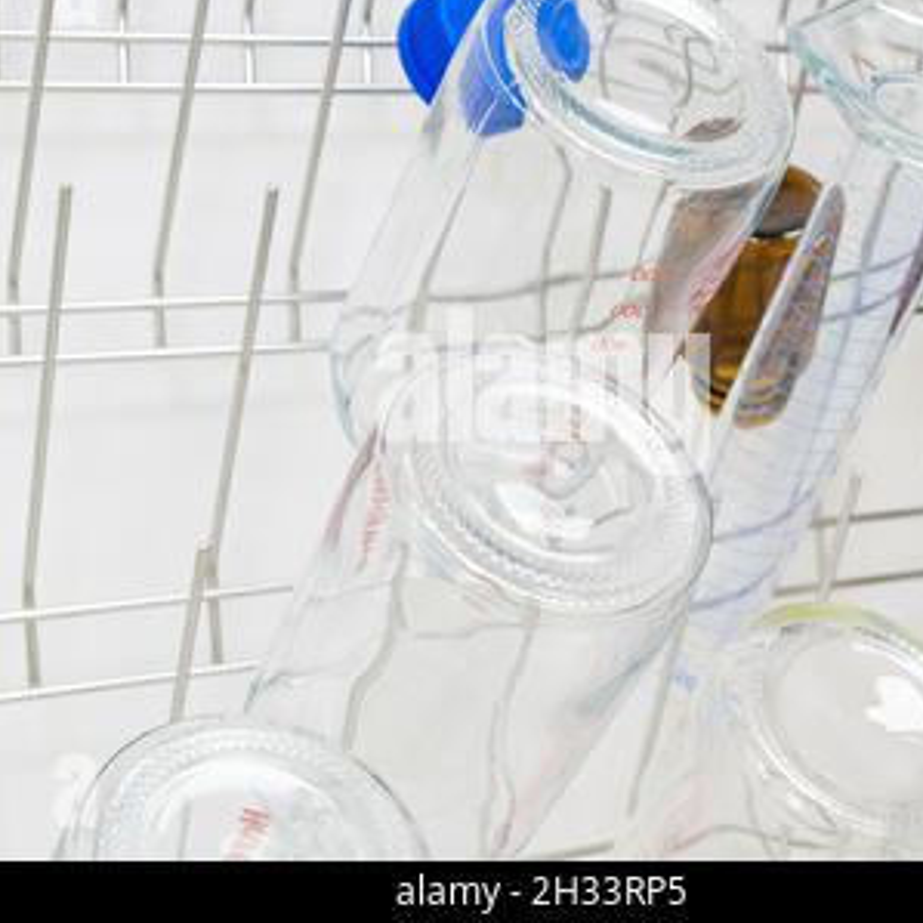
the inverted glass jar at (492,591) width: 8.4 cm.
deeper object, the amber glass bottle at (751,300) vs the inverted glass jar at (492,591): The amber glass bottle.
